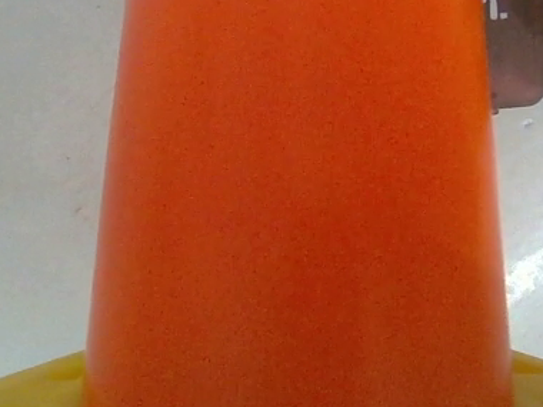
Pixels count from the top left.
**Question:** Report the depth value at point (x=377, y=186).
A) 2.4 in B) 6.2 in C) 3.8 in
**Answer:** A

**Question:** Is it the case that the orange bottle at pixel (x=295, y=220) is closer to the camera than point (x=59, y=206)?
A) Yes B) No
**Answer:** A

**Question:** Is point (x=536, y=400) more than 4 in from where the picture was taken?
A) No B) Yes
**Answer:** A

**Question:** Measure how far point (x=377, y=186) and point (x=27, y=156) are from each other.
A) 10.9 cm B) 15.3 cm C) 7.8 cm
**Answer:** A

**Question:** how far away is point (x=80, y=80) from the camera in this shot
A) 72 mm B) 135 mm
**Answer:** B

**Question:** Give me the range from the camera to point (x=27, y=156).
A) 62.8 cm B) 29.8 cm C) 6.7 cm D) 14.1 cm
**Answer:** D

